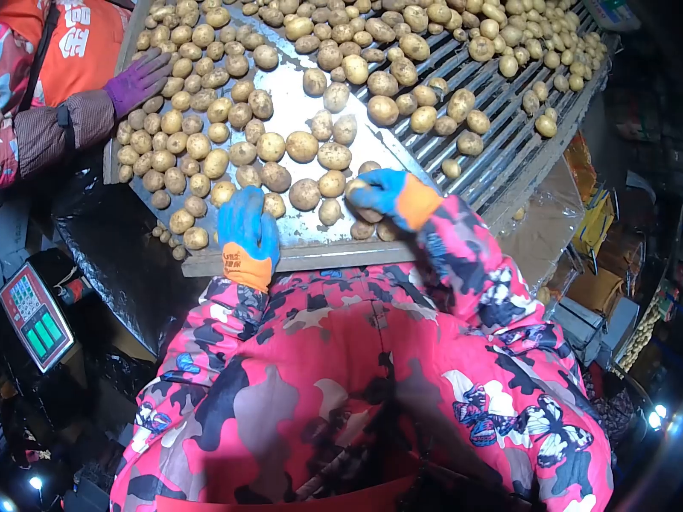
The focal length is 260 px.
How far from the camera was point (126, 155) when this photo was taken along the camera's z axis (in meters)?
0.358

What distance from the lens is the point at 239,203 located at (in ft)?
1.245

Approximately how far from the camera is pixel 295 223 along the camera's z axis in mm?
468

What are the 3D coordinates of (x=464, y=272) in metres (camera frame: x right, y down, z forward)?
(0.155, 0.022, 0.303)

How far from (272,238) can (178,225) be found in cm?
20.2

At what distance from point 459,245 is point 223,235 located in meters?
0.344

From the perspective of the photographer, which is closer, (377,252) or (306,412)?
(306,412)

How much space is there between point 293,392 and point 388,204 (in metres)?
0.274

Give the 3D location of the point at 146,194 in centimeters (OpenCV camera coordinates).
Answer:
(-40.5, -12.9, 42.7)

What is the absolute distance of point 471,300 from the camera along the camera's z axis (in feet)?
0.996

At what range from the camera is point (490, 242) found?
29.4cm

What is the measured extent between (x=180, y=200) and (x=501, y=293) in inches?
22.48

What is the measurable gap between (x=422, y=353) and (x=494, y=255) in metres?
0.184

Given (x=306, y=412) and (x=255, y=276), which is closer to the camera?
(x=306, y=412)

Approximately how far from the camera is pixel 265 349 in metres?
0.216

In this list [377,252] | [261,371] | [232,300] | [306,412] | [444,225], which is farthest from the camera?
[377,252]

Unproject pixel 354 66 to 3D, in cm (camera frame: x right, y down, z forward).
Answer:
(3.0, -31.5, 35.6)

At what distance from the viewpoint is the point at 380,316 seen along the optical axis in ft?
0.706

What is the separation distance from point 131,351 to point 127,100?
113.1cm

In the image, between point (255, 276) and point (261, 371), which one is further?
point (255, 276)

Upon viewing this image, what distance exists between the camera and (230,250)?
1.224ft

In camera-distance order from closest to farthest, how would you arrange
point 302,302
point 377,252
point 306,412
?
1. point 306,412
2. point 302,302
3. point 377,252

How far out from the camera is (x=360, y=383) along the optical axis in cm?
16.6
